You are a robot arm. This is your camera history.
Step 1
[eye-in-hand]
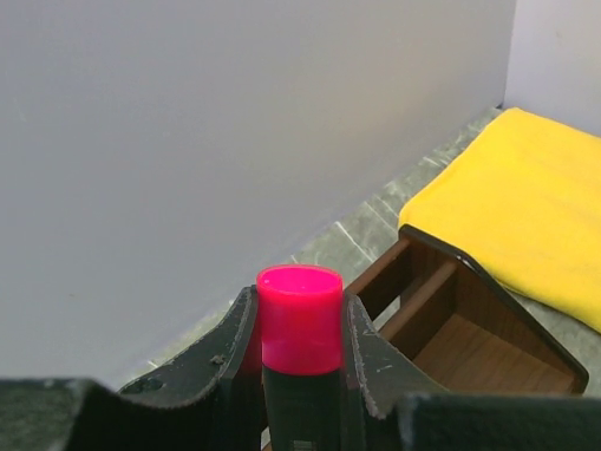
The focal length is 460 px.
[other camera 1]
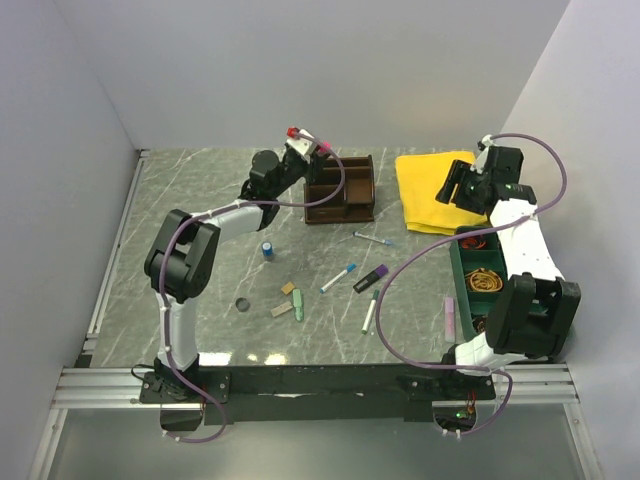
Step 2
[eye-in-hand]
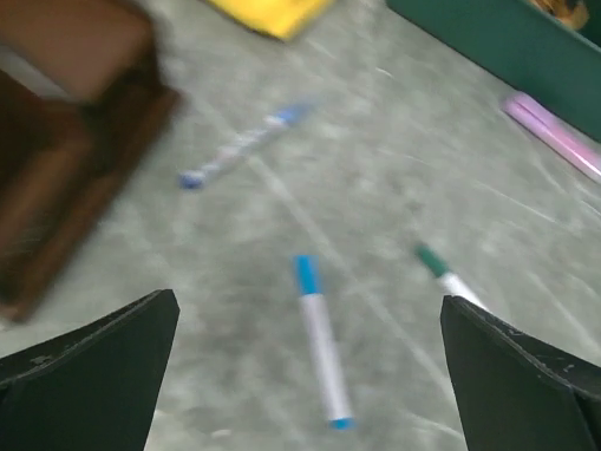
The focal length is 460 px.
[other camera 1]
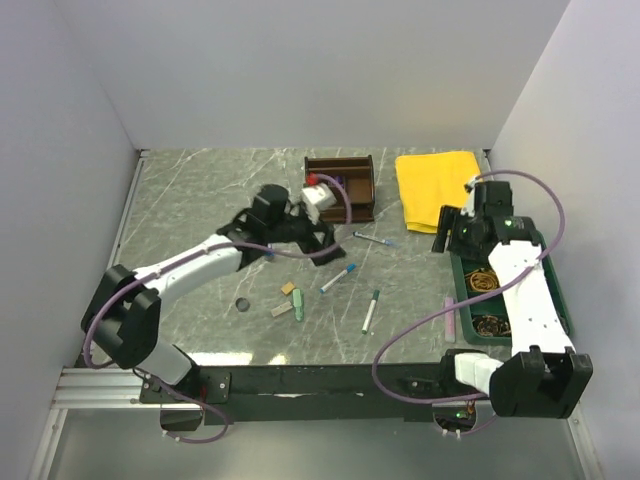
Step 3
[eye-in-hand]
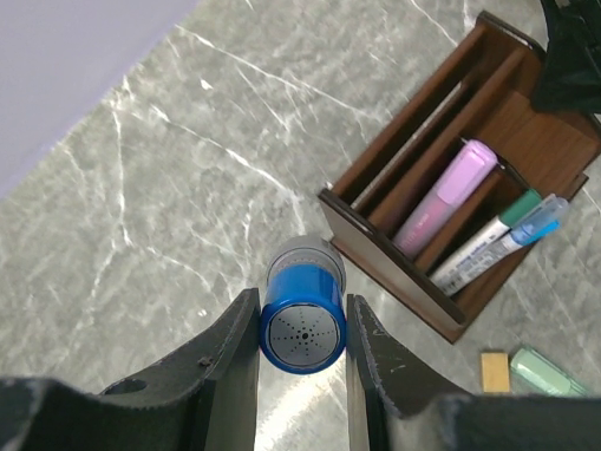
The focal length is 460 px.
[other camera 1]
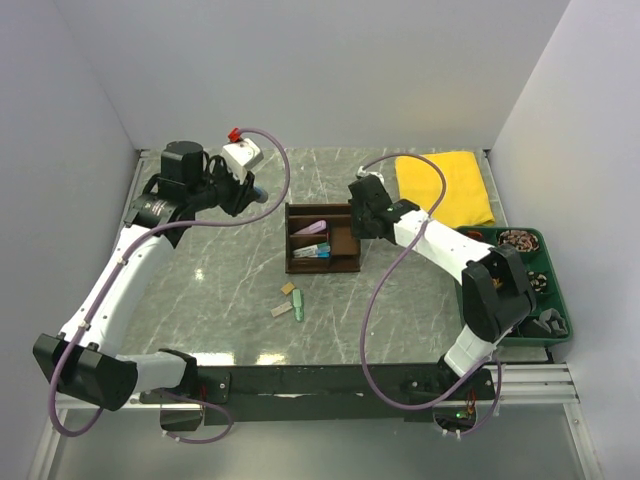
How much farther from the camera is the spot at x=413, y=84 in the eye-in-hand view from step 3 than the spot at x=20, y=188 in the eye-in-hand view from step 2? 0.183 m.
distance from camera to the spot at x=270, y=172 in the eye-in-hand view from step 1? Approx. 0.436 m.
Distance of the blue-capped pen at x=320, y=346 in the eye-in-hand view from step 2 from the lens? Approx. 0.321 m.
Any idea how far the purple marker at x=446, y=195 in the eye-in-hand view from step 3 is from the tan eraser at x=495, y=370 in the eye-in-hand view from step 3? Approx. 0.166 m.
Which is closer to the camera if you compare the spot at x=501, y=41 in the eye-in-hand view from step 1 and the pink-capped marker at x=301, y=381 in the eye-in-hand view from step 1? The pink-capped marker at x=301, y=381 in the eye-in-hand view from step 1.
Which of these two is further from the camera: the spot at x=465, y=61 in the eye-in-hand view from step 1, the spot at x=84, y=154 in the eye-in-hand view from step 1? The spot at x=465, y=61 in the eye-in-hand view from step 1.
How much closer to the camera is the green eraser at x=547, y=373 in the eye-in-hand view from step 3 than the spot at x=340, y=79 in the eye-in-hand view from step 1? 0.081 m.
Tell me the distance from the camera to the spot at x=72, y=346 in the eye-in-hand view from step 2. Approx. 0.098 m.
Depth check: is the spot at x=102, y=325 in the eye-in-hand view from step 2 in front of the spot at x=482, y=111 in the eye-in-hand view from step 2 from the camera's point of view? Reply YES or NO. YES.
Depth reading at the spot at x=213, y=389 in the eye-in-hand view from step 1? Approx. 0.074 m.
